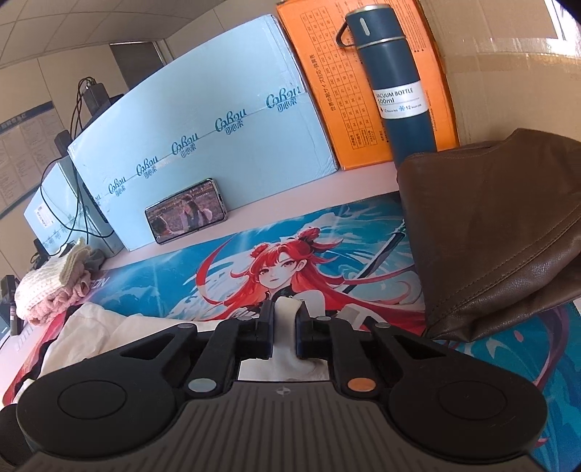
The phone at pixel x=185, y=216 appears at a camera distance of 46.1 centimetres.
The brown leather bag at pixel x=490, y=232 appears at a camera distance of 13.3 centimetres.
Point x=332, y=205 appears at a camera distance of 33.8 centimetres.
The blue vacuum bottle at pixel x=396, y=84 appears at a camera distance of 26.1 centimetres.
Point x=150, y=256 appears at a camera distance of 46.1 centimetres.
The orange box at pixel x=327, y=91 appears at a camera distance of 35.3 centimetres.
